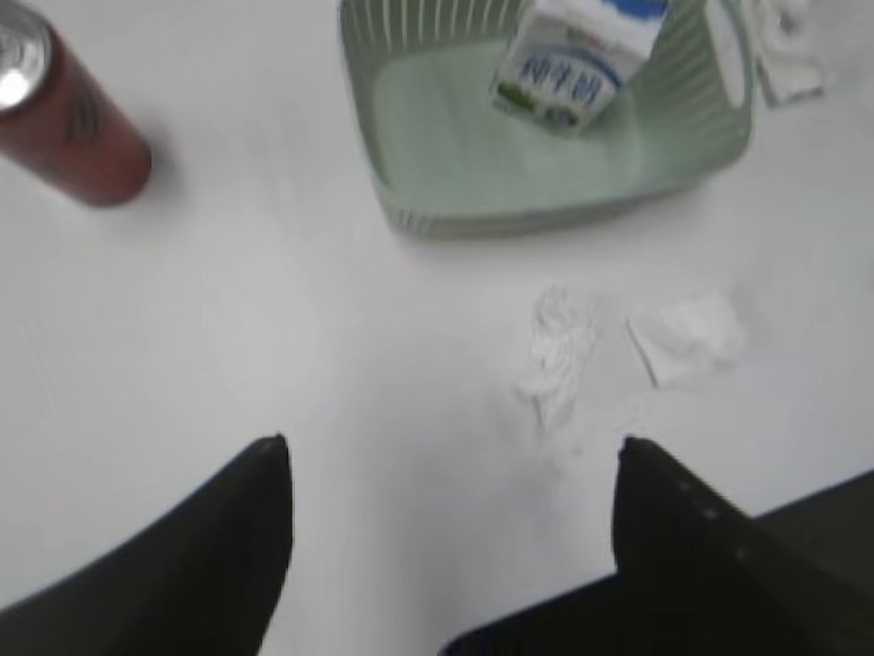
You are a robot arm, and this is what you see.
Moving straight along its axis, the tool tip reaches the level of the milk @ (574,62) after 27.9 cm.
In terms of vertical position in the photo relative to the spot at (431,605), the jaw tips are further up.
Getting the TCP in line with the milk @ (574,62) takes 6.7 cm to the right and 7.0 cm up.
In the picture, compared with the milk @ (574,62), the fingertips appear lower.
